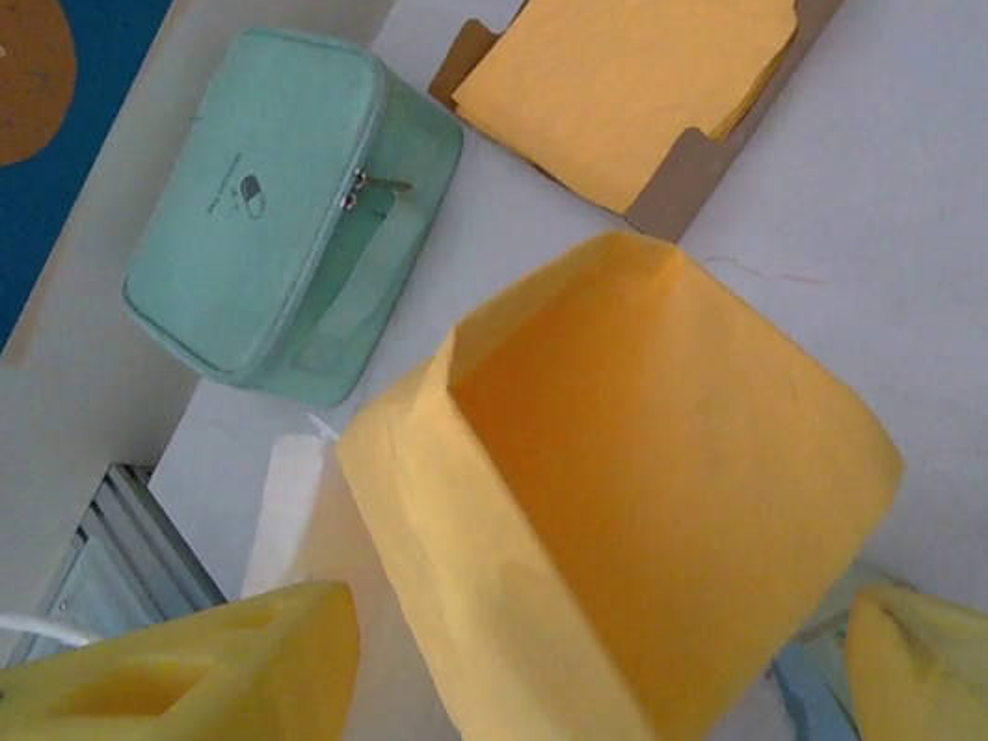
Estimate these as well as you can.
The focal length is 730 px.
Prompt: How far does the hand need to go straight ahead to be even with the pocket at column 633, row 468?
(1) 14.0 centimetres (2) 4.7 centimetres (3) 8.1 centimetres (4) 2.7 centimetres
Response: 4

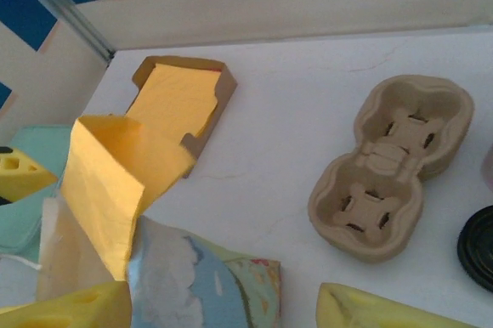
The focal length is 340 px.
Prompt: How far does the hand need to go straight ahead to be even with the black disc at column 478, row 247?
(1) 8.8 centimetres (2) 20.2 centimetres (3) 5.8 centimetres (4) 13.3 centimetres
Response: 2

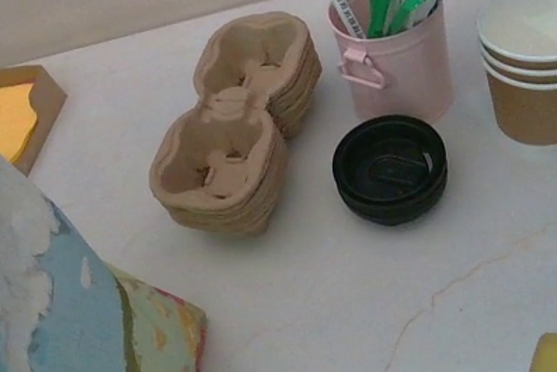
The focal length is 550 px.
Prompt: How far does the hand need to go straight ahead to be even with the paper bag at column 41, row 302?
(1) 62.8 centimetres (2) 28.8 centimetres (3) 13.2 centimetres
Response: 3

